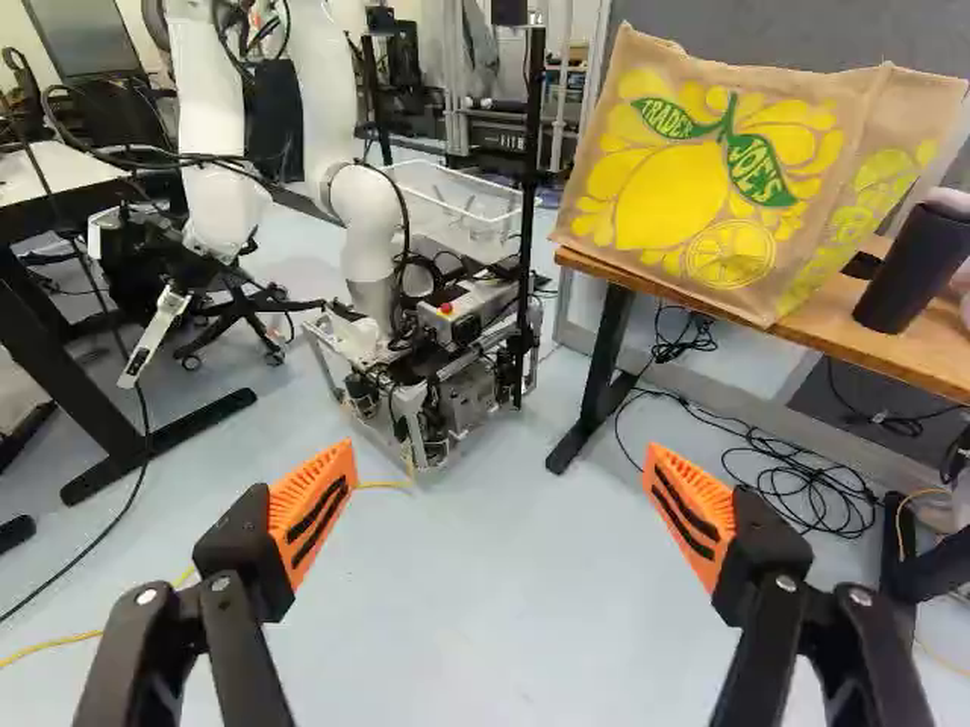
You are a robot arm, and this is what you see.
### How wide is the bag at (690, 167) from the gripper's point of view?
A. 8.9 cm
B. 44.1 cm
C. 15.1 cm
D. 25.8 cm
B

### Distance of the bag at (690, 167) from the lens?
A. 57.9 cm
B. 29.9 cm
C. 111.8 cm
A

